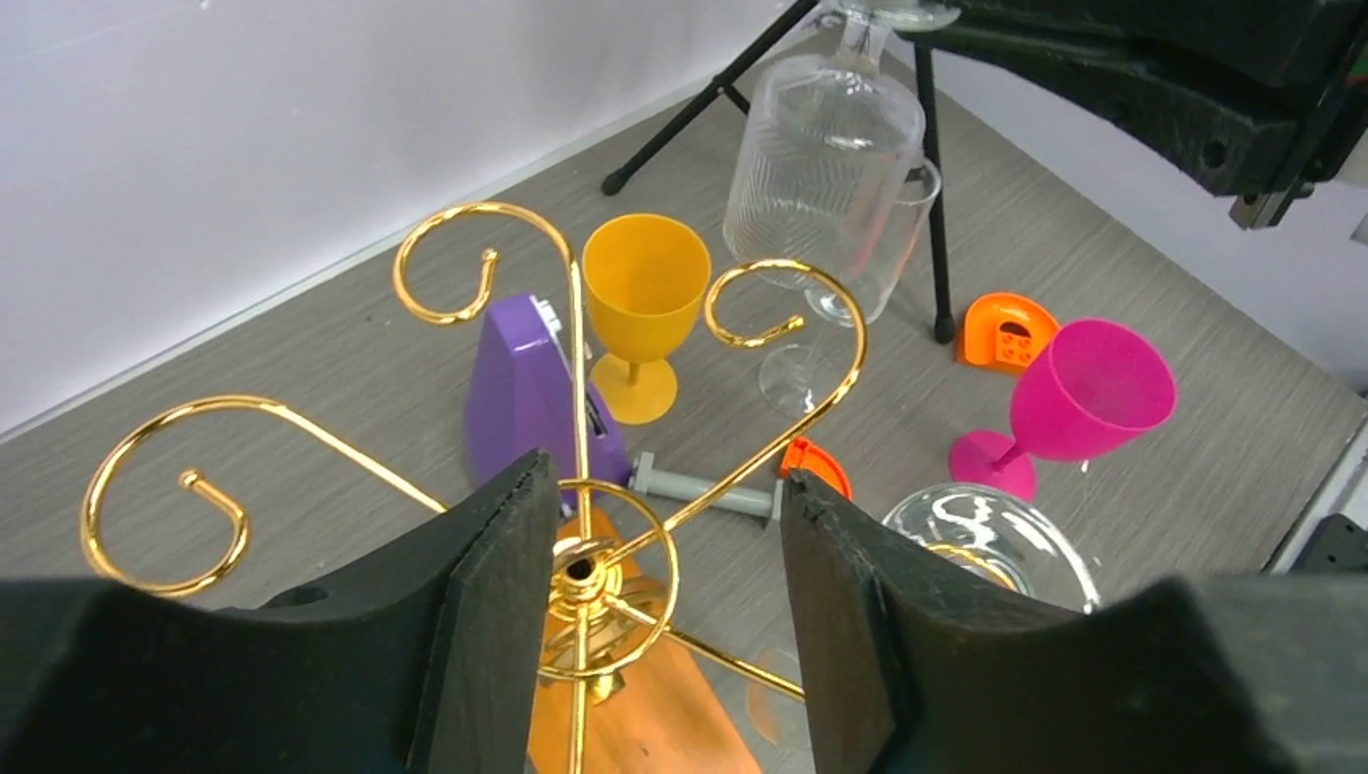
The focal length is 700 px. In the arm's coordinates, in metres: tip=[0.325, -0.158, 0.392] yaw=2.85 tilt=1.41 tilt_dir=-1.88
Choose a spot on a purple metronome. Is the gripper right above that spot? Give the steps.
Purple metronome: pixel (520, 394)
Where the gripper would land: (631, 697)
Gap right in the picture: about -0.071 m
Gap up in the picture: about 0.140 m
Picture right, in the arm's axes = (cos(yaw), sin(yaw)) = (cos(2.85), sin(2.85)) = (-0.958, 0.287)
Picture up, in the arm's axes = (-sin(yaw), cos(yaw)) = (-0.287, -0.958)
Move = gap right * picture right + gap up * picture up = -0.071 * (-0.958, 0.287) + 0.140 * (-0.287, -0.958) = (0.028, -0.154) m
New position = tip + move = (0.325, -0.158) + (0.028, -0.154) = (0.353, -0.312) m
Distance to move = sqrt(0.028^2 + (-0.154)^2) = 0.157 m
Lined up (within 0.02 m)? 0.157 >= 0.02, so no
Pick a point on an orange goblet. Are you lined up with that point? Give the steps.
Orange goblet: pixel (642, 289)
Where the gripper would land: (631, 697)
Gap right in the picture: about -0.003 m
Gap up in the picture: about 0.256 m
Picture right, in the arm's axes = (cos(yaw), sin(yaw)) = (cos(2.85), sin(2.85)) = (-0.958, 0.287)
Picture up, in the arm's axes = (-sin(yaw), cos(yaw)) = (-0.287, -0.958)
Move = gap right * picture right + gap up * picture up = -0.003 * (-0.958, 0.287) + 0.256 * (-0.287, -0.958) = (-0.071, -0.246) m
New position = tip + move = (0.325, -0.158) + (-0.071, -0.246) = (0.254, -0.404) m
Distance to move = sqrt((-0.071)^2 + (-0.246)^2) = 0.256 m
Lined up (within 0.02 m)? 0.256 >= 0.02, so no
